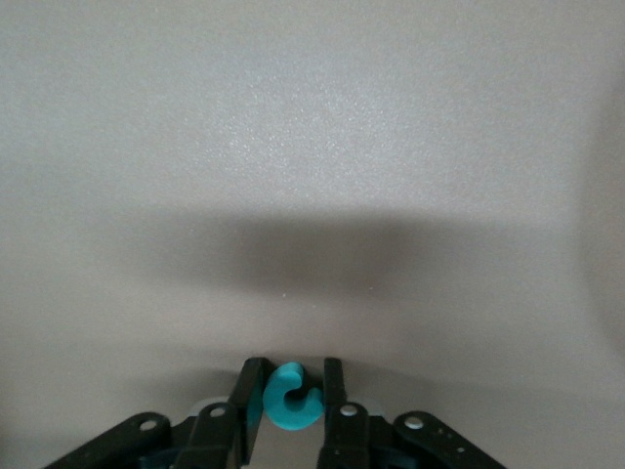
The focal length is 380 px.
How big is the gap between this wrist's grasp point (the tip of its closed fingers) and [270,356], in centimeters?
1.7

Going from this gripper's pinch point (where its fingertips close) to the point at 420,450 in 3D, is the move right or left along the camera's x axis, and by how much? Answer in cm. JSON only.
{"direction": "right", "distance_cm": 3.8}

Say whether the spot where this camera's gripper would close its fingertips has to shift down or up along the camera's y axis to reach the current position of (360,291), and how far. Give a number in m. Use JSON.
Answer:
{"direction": "up", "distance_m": 0.041}

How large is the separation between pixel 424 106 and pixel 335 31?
4.4 cm

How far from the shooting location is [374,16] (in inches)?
5.54

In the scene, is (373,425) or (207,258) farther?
(207,258)

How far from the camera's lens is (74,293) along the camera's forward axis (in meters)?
0.157

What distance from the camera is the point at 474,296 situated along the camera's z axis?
5.99 inches

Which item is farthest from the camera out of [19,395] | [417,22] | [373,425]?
[19,395]

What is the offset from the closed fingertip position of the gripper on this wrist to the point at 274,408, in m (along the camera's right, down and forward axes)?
(-0.006, 0.005, -0.016)

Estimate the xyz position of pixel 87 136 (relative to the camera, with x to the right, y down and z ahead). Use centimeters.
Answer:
(-9.1, -4.1, 14.9)

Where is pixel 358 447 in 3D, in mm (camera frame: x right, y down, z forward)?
(11, 52, 94)

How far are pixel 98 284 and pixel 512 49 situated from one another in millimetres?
188

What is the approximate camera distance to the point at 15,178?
0.152 m

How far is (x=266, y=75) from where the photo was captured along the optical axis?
0.144m

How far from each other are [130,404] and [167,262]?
65 millimetres

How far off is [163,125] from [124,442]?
0.361 feet

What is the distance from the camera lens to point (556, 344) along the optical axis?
6.04 inches

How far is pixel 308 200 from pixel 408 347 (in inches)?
2.86

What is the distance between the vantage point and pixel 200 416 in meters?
0.116

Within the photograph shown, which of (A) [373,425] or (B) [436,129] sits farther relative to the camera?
(B) [436,129]

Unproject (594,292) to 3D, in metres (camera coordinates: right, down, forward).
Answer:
(0.112, 0.022, 0.151)

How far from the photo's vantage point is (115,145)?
14.9cm

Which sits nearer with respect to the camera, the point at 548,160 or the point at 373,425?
the point at 373,425

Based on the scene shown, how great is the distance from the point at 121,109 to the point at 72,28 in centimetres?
3.5

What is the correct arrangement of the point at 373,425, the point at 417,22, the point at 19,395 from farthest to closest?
1. the point at 19,395
2. the point at 417,22
3. the point at 373,425

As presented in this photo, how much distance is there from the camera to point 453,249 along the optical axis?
0.150m
